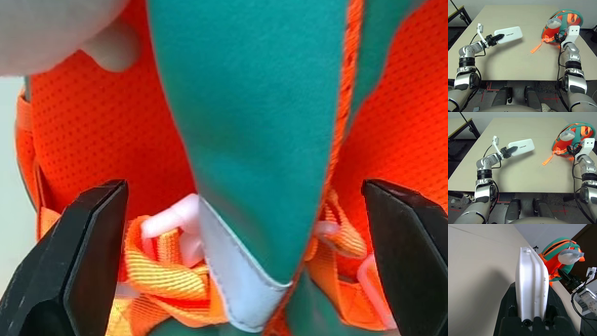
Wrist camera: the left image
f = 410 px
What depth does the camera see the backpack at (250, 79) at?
Close to 8.1 centimetres.

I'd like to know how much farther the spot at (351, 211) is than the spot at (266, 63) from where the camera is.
8.5 centimetres, approximately.

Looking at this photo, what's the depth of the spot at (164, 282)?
Approximately 11.6 centimetres.

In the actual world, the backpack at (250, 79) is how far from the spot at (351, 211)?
About 10.1 centimetres, straight-line.

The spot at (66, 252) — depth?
That's 8.4 centimetres.

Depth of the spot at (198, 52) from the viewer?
Its depth is about 8.3 centimetres.

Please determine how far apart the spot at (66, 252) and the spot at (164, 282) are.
About 3.9 centimetres apart.

